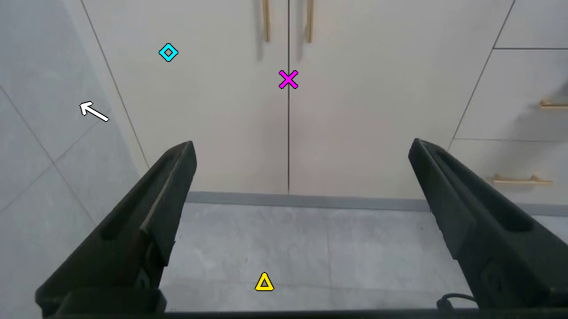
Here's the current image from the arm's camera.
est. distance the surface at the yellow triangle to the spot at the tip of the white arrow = 0.643 metres
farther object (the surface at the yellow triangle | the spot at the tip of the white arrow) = the surface at the yellow triangle
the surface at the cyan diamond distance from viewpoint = 0.619 metres
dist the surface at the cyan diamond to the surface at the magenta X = 0.267 metres
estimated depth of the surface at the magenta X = 0.648 metres
